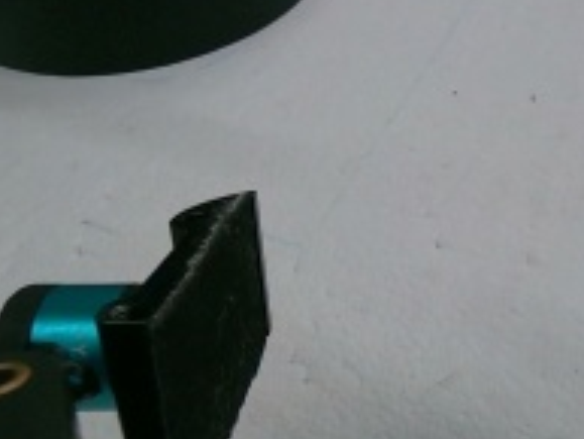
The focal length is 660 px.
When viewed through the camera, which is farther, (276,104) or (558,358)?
(276,104)

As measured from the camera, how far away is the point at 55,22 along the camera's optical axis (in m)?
0.246

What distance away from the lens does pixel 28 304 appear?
3.57 inches

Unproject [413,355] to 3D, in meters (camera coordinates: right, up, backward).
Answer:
(0.028, -0.031, -0.147)

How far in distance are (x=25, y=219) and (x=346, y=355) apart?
0.353 ft

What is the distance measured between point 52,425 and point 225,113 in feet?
0.561

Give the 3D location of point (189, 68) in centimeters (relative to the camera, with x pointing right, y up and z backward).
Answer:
(-3.5, 5.4, -25.4)

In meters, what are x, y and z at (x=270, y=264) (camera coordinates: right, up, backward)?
(-0.005, -0.012, -0.176)

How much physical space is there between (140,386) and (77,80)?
20.5cm

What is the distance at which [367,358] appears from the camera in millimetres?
149

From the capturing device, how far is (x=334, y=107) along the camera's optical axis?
0.223 metres

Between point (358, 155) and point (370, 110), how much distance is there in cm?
2.3

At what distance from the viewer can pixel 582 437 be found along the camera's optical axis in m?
0.124

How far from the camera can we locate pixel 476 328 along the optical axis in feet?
0.489

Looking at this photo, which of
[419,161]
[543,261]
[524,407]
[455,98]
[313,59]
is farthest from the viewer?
[313,59]

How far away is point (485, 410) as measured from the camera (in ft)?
0.437

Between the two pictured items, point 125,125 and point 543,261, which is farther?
point 125,125

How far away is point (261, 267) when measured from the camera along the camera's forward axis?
11.0 centimetres

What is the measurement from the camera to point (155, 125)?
0.756ft

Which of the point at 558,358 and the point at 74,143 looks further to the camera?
the point at 74,143

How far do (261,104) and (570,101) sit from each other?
0.102 meters

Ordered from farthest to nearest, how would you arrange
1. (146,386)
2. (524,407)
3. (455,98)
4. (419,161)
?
1. (455,98)
2. (419,161)
3. (524,407)
4. (146,386)
